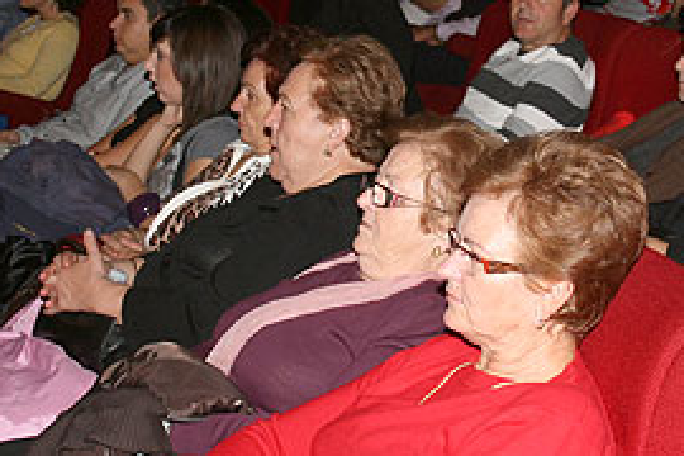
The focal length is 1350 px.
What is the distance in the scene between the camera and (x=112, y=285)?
2704 mm

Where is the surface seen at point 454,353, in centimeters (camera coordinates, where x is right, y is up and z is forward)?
(15, -17, 180)

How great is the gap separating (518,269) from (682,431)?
12.4 inches

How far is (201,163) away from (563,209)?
5.95 feet

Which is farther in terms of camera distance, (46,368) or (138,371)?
(46,368)

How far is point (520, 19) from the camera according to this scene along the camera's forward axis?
12.5ft

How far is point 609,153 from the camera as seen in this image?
1606mm

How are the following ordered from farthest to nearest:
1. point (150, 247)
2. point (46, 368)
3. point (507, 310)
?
point (150, 247)
point (46, 368)
point (507, 310)

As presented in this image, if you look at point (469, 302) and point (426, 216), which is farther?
point (426, 216)

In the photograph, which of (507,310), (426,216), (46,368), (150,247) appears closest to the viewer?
(507,310)

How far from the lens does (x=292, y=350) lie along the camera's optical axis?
82.8 inches

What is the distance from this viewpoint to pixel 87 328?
2629 millimetres

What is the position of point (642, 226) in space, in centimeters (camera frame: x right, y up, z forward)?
(36, 0, 159)

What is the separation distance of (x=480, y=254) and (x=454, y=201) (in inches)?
18.7

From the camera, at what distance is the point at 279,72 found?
2884 millimetres

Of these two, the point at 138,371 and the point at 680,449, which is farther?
the point at 138,371

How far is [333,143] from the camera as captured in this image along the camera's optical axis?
2.56 m

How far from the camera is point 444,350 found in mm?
1810

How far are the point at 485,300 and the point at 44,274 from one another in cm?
139

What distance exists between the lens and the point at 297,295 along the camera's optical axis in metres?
2.21

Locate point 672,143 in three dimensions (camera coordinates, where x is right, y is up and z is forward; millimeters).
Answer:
(790, 202, 3175)

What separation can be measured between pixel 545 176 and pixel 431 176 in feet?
1.60

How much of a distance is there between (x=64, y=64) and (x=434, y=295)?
344 centimetres
